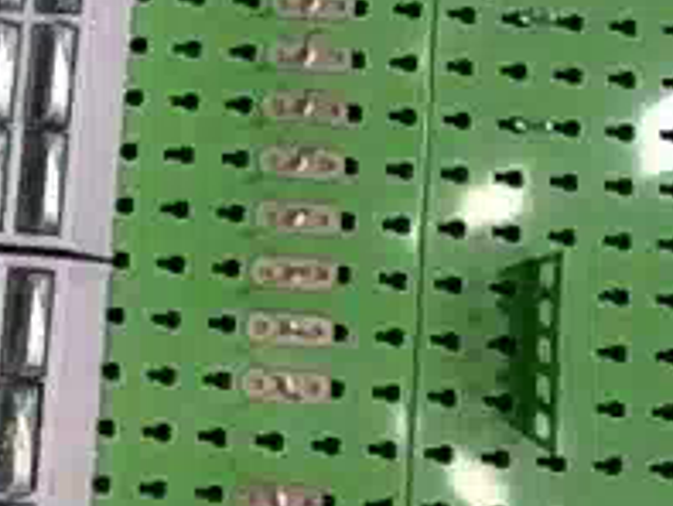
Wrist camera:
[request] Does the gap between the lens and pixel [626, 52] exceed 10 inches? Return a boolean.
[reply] True
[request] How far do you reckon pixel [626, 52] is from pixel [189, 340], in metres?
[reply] The straight-line distance between pixel [626, 52] and pixel [189, 340] is 0.476 metres.
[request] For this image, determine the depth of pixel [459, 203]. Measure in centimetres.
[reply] Pixel [459, 203] lies at roughly 68.2 centimetres from the camera.
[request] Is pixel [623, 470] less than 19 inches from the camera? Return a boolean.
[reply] False
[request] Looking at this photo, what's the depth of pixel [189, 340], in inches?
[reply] The distance from the camera to pixel [189, 340] is 25.5 inches.
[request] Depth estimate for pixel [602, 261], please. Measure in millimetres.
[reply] Pixel [602, 261] is at a depth of 693 millimetres.
